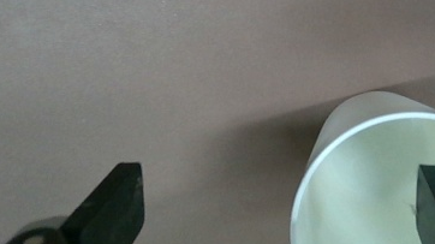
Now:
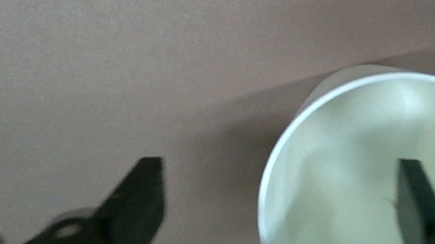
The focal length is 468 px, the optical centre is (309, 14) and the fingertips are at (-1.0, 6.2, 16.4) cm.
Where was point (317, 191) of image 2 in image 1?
[336, 204]
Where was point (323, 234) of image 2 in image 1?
[342, 243]
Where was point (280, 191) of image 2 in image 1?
[309, 207]
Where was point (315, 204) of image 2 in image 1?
[335, 216]
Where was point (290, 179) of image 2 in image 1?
[317, 198]
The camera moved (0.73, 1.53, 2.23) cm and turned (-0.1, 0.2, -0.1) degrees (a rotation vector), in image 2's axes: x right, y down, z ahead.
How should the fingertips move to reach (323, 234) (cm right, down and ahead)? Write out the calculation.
In image 1: (342, 243)
Lens distortion: small
With the camera's turn undone = (342, 243) rotated by (0.1, -0.2, 0.1) degrees = (340, 242)
Shift in x = 340 - 323 = 17 px
Pixels from centre = 340 - 309 = 31 px
Depth = (focal length · move right - pixels from centre · move ahead) / shift = (468 · 0.73 - 31 · 2.23) / 17 = (341.64 - 69.13) / 17 = 272.51 / 17 = 16.0 cm
Right of the camera = (x - centre x) · depth / focal length = (323 - 309) · 16.0 / 468 = 0.5 cm
Down from the camera = (y - centre y) · depth / focal length = (234 - 14) · 16.0 / 468 = 7.5 cm
Offset = (right, down, depth) - fingertips = (0.5, 7.5, 16.0) - (-1.0, 6.2, 16.4) = (1.5, 1.3, -0.4) cm
Between the fingers? maybe
